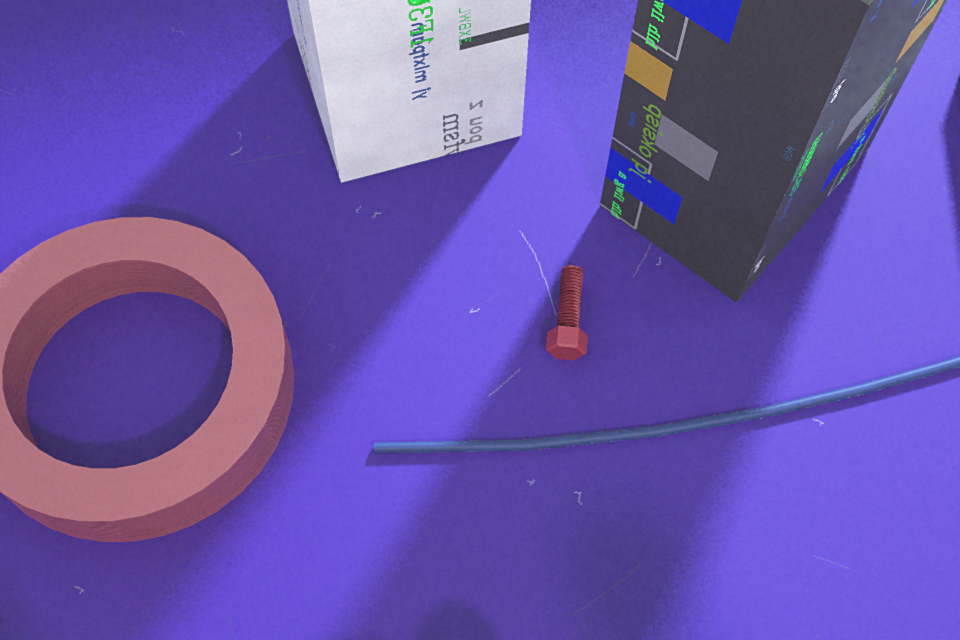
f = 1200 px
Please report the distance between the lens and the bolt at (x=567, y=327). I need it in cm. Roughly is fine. 42
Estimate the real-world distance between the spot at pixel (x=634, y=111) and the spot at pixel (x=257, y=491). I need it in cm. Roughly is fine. 18
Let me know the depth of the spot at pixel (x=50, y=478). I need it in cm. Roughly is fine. 38
